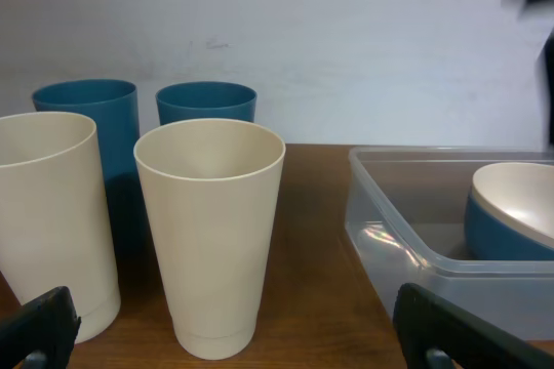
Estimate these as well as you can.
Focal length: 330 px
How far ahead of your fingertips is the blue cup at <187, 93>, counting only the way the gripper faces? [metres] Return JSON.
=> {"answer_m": 0.260}
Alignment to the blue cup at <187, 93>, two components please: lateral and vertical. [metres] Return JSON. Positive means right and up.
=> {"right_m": -0.050, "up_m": 0.009}
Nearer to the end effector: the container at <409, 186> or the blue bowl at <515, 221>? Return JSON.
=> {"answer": "blue bowl"}
